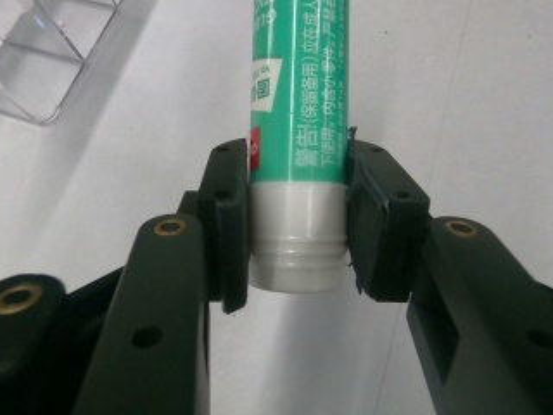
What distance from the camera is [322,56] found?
8.6cm

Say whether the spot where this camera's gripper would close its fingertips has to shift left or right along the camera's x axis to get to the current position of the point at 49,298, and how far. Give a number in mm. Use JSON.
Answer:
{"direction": "left", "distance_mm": 39}

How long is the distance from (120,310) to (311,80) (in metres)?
0.063

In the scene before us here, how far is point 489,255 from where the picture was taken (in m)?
0.069

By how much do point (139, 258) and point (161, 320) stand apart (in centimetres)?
1.6

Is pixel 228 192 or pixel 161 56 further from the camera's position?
pixel 161 56

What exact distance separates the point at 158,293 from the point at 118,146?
160 mm

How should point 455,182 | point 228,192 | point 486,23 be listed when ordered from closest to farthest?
point 228,192 → point 455,182 → point 486,23

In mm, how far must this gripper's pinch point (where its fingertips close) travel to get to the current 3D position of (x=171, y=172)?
101

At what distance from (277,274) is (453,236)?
3.8 cm

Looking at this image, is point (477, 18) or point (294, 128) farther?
point (477, 18)

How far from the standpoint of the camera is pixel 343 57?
8.9cm

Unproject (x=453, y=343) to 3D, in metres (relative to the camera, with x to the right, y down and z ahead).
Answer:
(0.031, 0.024, 0.066)

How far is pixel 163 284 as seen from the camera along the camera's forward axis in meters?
0.060

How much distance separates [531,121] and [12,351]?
0.222m

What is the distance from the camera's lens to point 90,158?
195 millimetres

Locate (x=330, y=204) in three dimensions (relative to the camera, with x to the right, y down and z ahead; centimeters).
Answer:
(1.3, -0.1, 8.9)

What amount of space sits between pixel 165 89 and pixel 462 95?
6.22 inches

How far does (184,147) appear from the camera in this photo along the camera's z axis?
0.637ft

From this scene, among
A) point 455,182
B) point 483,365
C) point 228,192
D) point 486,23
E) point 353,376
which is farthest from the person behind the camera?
point 486,23

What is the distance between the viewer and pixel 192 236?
0.238ft

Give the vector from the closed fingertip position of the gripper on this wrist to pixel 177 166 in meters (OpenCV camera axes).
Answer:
(-0.054, -0.016, 0.083)

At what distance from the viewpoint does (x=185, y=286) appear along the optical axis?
6.0 cm

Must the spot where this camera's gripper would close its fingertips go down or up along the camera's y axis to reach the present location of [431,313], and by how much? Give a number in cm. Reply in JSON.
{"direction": "down", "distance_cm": 2.6}

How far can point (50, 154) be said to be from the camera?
19.7 centimetres

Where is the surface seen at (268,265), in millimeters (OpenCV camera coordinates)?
(-2, 13, 88)
